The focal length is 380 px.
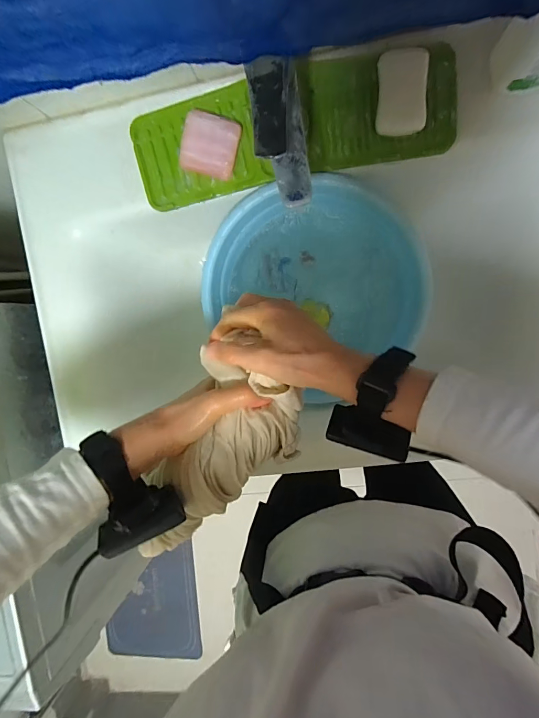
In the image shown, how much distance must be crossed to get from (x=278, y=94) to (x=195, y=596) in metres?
1.545

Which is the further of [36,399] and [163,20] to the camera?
[36,399]

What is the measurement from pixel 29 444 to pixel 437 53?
696 mm

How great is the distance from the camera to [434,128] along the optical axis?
432 mm

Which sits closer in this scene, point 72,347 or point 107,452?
point 107,452

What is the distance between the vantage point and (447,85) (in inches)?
16.44

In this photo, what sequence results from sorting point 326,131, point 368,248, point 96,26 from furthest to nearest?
point 368,248
point 326,131
point 96,26

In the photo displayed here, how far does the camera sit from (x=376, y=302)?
0.530m

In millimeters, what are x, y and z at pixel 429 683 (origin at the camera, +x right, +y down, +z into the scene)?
(82, 166, 196)

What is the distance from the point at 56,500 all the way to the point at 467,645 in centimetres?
28.2

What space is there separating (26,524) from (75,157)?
452mm

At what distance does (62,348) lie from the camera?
530 mm

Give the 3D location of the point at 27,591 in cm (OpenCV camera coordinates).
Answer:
(-32.3, 31.1, 51.4)

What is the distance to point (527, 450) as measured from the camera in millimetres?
237

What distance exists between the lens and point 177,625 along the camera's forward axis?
1.390 metres

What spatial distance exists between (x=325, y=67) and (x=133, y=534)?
1.712 feet

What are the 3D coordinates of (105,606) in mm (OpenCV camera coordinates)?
(-280, 423, 658)

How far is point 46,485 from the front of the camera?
0.947ft

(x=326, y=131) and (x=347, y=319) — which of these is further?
(x=347, y=319)

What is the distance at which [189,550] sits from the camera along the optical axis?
4.610ft

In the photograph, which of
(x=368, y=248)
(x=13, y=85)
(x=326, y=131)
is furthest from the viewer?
(x=368, y=248)

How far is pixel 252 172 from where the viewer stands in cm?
47.3

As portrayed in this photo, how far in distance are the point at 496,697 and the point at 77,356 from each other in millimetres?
544
